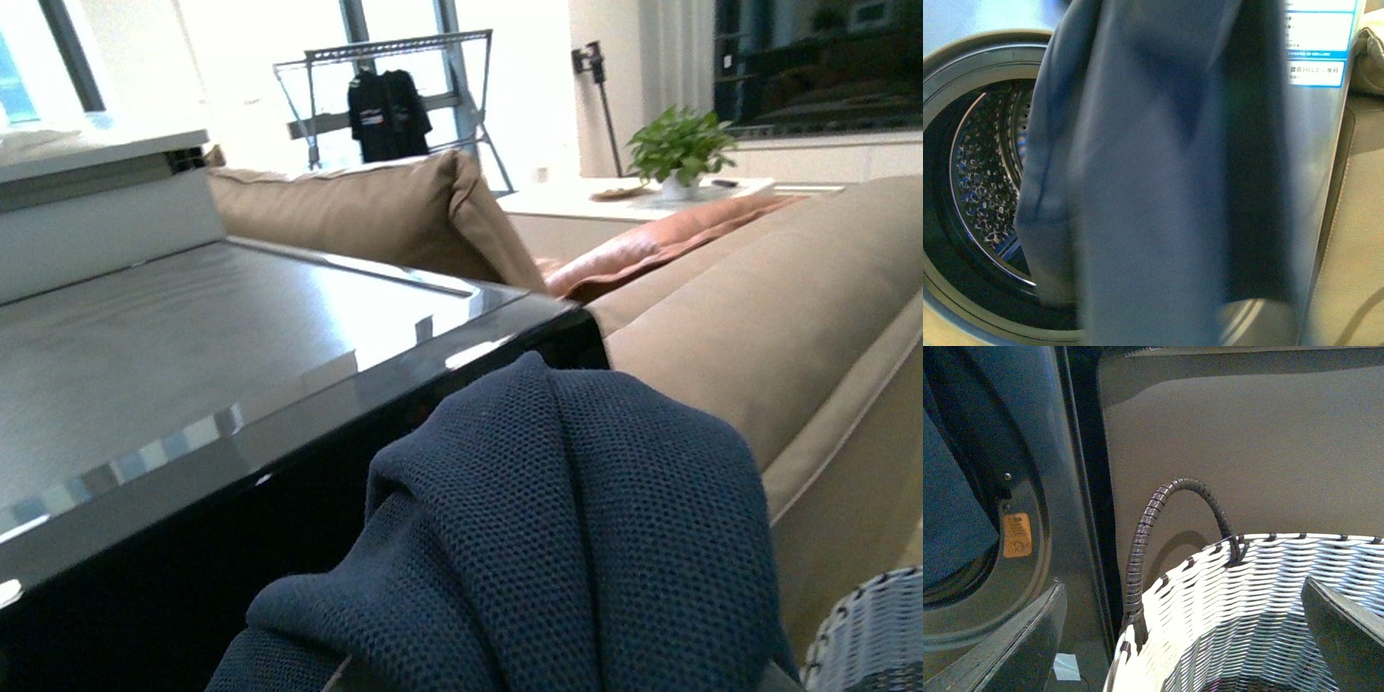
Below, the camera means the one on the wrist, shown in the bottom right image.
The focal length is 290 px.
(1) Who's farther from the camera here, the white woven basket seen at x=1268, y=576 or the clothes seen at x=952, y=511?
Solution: white woven basket
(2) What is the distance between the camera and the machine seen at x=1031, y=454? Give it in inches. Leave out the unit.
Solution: 11.5
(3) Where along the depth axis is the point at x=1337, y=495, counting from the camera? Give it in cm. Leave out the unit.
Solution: 31.6
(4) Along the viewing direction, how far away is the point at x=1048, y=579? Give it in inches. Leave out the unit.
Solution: 14.8
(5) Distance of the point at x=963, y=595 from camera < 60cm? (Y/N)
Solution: Y
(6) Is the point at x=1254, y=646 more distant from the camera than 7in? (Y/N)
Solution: Y
